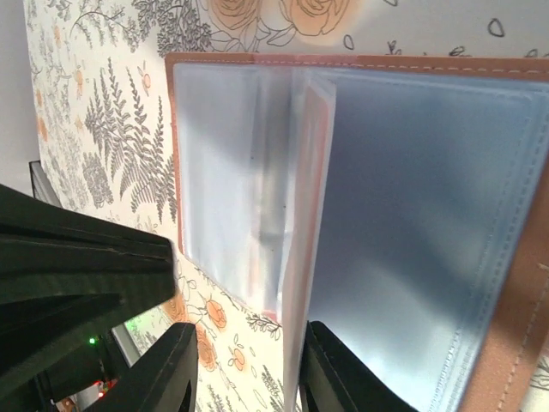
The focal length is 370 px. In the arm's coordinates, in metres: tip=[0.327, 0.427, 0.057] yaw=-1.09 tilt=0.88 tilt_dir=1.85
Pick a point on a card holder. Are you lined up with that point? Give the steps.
Card holder: pixel (444, 135)
Where the gripper would land if it went straight down: (344, 292)
Offset right in the picture ≈ 0.025 m
Offset up in the picture ≈ 0.050 m
Picture right, in the arm's axes = (cos(yaw), sin(yaw)) = (cos(-1.09), sin(-1.09)) = (0.462, -0.887)
Picture up, in the arm's axes = (-sin(yaw), cos(yaw)) = (0.887, 0.462)
Move = offset right × picture right + offset up × picture up = 0.025 × (0.462, -0.887) + 0.050 × (0.887, 0.462) = (0.056, 0.001) m
Goal = tip + move = (0.327, 0.427) + (0.056, 0.001) = (0.383, 0.428) m
Distance to move = √(0.056² + 0.001²) = 0.056 m
Lined up (within 0.02 m)? 0.056 ≥ 0.02, so no
